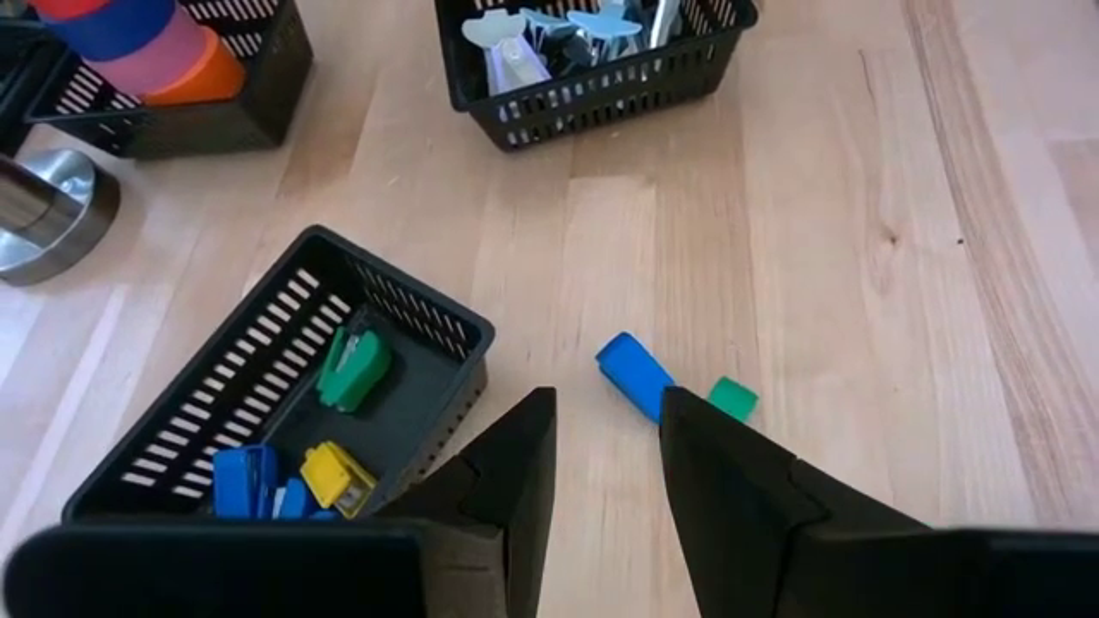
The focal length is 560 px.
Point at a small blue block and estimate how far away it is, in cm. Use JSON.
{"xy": [631, 368], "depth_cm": 24.0}
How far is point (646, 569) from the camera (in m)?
0.22
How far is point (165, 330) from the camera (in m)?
0.32
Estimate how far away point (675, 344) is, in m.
0.26
